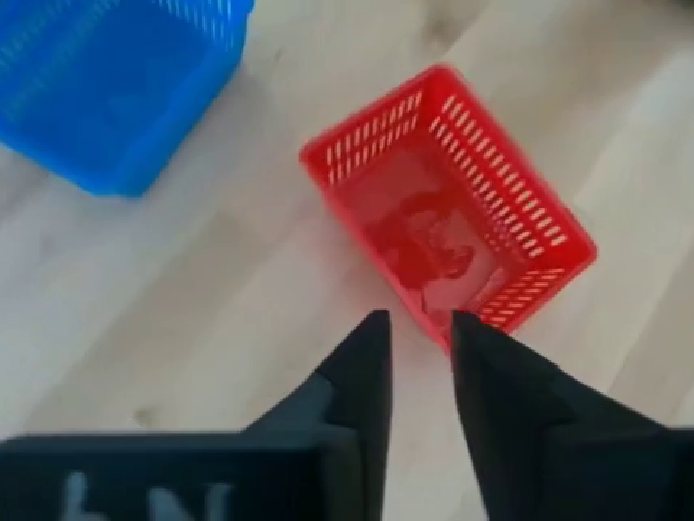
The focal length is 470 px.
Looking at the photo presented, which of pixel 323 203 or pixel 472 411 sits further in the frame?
pixel 323 203

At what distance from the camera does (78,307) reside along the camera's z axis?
28.9 centimetres

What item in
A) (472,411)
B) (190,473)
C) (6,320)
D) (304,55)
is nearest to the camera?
(190,473)

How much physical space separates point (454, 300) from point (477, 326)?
8.71 inches

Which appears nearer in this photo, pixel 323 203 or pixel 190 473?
pixel 190 473

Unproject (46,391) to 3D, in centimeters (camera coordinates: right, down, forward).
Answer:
(-17.1, 7.5, 27.6)

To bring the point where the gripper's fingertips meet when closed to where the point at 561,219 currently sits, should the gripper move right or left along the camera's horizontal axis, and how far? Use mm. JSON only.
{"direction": "right", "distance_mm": 108}

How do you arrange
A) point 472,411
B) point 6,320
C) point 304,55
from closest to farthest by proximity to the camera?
point 472,411 < point 6,320 < point 304,55

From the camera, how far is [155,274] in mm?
298

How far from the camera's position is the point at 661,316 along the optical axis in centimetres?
32.4

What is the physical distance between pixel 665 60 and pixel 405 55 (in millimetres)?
227

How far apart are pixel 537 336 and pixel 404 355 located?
0.308ft

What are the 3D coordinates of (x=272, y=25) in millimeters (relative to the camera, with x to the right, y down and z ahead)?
(-55, -174, 348)

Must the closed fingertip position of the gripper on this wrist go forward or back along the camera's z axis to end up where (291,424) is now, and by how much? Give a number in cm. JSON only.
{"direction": "back", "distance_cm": 4.9}

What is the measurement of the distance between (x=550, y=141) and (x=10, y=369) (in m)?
0.386

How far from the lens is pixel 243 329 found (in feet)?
0.968

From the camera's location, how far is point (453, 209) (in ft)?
1.067

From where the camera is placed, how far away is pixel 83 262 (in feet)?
0.971

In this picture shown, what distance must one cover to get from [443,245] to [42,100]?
277mm

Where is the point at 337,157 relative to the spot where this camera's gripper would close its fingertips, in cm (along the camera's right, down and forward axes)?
(-2.3, -8.3, 18.6)

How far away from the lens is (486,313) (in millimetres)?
302

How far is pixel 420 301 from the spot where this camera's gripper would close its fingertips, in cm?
20.3

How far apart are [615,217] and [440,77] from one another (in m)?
0.174

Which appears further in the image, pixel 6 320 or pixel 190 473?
pixel 6 320

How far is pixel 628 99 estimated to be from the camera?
1.193 feet

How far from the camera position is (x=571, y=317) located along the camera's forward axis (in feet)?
1.041

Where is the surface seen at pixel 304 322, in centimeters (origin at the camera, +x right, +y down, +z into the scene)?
(-2.6, 3.9, 30.0)
